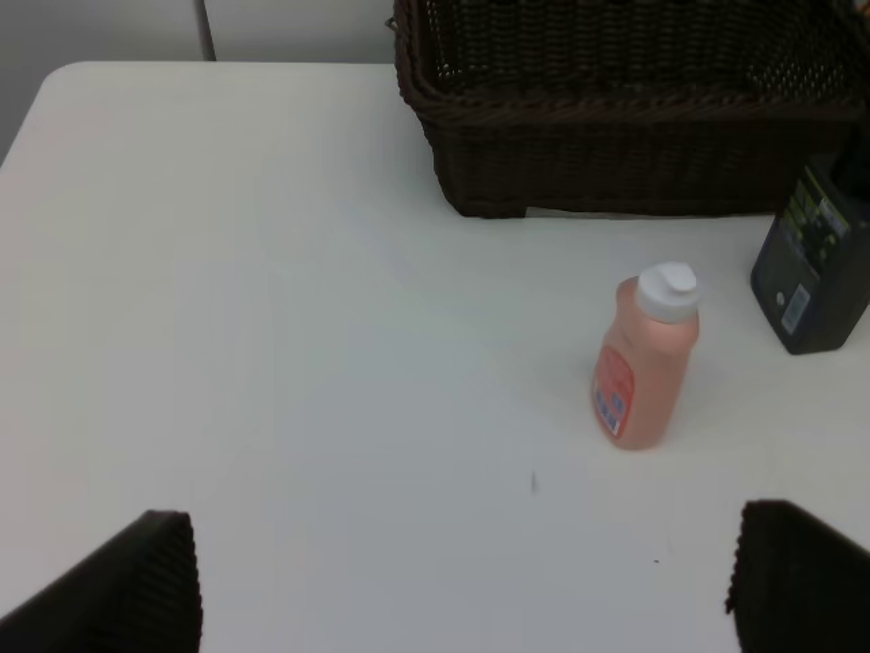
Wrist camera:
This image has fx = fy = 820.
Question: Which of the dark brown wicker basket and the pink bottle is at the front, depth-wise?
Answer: The pink bottle

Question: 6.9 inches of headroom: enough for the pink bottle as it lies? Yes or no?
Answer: Yes

